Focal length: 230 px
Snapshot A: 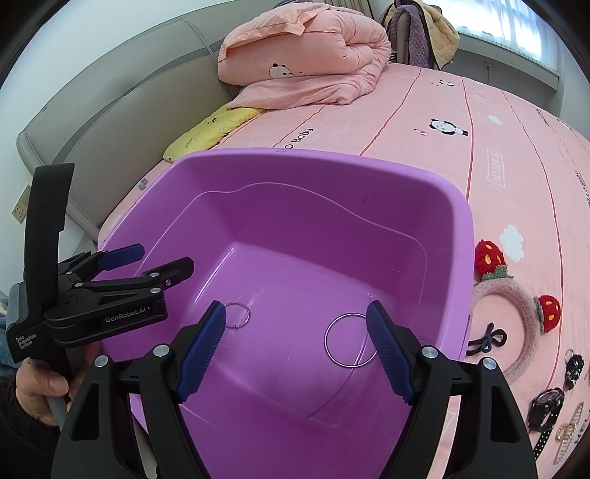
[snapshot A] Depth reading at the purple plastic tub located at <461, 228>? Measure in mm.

about 115 mm

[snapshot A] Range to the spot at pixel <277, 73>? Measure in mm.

about 665 mm

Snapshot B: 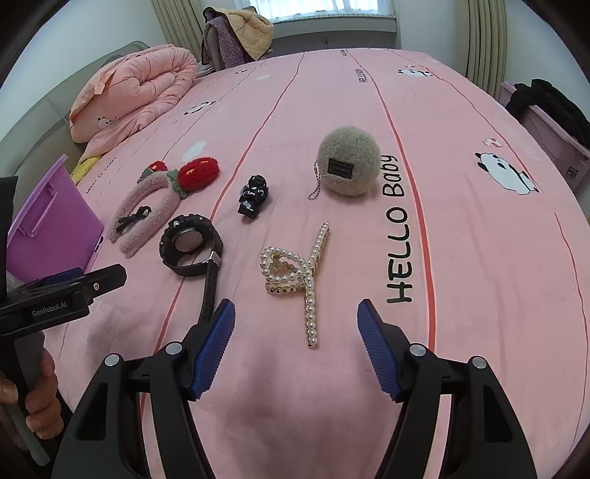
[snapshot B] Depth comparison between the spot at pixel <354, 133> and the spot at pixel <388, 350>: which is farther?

the spot at pixel <354, 133>

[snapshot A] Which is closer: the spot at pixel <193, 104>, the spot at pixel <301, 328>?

the spot at pixel <301, 328>

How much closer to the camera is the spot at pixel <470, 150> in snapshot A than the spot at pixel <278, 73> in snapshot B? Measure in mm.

304 mm

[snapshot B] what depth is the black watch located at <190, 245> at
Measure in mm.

about 233 mm

